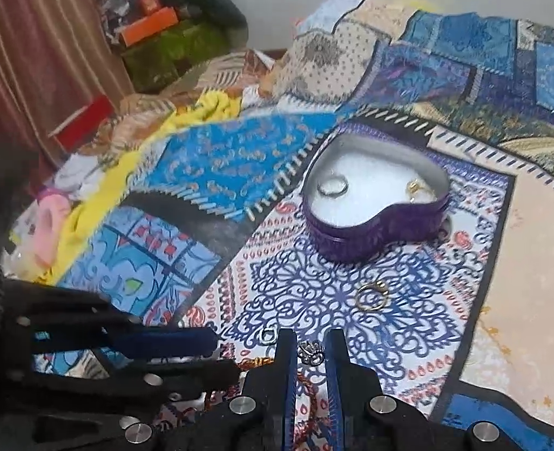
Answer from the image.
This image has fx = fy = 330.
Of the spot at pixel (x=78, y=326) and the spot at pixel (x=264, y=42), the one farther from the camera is the spot at pixel (x=264, y=42).
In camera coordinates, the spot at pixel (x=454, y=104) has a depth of 30.0 centimeters.
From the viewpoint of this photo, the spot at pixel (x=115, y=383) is 11.4 centimeters away.
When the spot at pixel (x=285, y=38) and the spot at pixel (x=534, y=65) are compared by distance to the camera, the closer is the spot at pixel (x=534, y=65).
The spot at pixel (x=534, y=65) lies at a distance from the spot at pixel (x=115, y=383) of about 79.4 centimeters.
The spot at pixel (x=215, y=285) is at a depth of 23.0 centimeters.
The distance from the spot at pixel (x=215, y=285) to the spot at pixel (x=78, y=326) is 10.7 centimeters.
